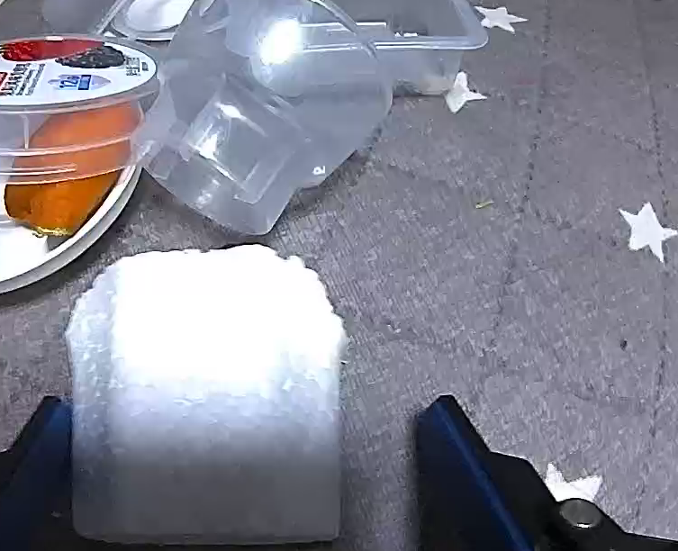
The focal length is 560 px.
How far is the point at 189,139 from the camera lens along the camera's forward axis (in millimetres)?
134

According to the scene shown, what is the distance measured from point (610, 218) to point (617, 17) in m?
0.156

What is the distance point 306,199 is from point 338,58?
0.156 feet

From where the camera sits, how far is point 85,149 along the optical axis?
132 millimetres

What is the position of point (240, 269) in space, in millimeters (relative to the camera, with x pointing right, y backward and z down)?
(-21, -119, -1)

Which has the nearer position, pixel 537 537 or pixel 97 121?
pixel 537 537

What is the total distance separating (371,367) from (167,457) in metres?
0.057

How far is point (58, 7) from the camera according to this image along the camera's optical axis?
7.15 inches

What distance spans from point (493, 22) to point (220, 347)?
0.205 metres

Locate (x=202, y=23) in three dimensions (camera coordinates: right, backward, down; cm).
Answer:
(-3.6, -13.8, -6.9)

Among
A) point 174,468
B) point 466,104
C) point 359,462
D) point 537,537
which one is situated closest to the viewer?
point 537,537

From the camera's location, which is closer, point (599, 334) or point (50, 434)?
point (50, 434)

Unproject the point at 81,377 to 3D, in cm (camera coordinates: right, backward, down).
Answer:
(-5.6, -11.1, 2.3)

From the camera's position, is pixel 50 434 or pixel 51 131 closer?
pixel 50 434

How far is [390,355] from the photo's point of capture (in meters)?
0.140

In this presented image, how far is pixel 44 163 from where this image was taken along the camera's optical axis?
0.127 metres

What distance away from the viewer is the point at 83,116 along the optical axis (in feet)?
0.421

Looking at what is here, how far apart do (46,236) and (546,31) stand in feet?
0.753

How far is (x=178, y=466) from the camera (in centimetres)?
9.9

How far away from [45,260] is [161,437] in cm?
6.2

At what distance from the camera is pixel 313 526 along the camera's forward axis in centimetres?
10.1

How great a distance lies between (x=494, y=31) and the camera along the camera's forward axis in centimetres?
22.8

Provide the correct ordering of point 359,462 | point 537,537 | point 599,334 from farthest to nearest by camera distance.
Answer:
point 599,334 > point 359,462 > point 537,537
